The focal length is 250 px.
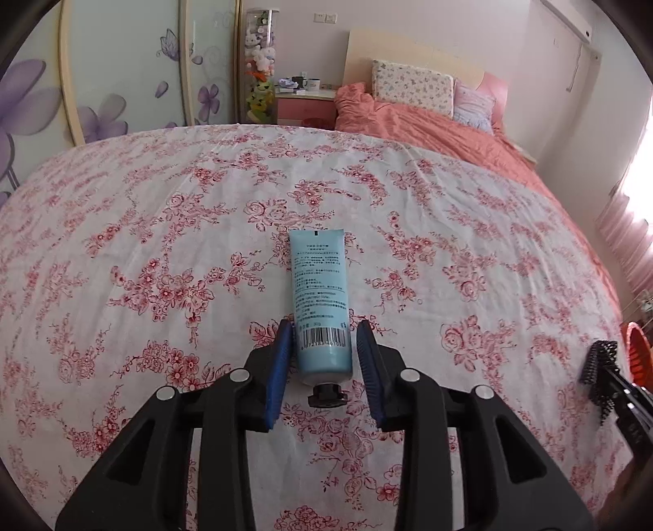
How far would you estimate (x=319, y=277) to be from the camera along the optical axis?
131mm

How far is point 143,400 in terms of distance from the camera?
90 mm

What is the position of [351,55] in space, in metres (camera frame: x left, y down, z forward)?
(-0.198, -1.611, 1.408)

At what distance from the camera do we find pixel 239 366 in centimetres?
11.3

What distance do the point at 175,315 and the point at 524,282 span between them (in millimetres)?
272

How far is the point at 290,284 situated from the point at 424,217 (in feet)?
0.442

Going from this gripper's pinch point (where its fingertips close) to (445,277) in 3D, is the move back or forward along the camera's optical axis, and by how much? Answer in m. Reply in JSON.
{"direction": "forward", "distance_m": 0.036}

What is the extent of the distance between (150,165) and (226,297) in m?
0.223

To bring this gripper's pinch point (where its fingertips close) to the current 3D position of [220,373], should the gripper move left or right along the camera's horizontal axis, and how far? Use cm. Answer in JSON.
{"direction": "left", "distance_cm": 5.1}

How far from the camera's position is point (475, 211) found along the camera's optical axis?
233mm

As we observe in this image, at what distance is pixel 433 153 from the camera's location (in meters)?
0.318

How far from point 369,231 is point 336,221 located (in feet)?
0.086

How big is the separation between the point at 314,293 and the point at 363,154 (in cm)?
21.6

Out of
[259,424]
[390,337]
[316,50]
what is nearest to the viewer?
[259,424]

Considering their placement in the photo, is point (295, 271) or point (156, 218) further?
point (156, 218)

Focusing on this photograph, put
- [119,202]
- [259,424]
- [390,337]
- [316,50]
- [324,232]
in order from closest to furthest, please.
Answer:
[259,424], [390,337], [324,232], [119,202], [316,50]

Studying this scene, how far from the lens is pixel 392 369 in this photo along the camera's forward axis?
80 millimetres

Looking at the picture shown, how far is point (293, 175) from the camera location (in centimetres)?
22.6

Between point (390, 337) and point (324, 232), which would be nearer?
point (390, 337)

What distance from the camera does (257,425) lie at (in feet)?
0.201

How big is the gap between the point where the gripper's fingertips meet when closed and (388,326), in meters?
0.037

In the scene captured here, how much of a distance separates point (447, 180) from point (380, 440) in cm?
27.8

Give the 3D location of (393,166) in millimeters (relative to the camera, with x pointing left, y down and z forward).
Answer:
(-78, -115, 265)

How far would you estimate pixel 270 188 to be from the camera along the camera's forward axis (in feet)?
0.684

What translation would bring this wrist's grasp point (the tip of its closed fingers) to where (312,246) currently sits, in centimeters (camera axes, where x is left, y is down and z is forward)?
(0.7, -4.7, 1.6)

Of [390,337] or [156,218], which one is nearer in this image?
[390,337]

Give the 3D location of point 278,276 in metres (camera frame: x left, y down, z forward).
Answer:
(0.028, 0.006, 0.151)
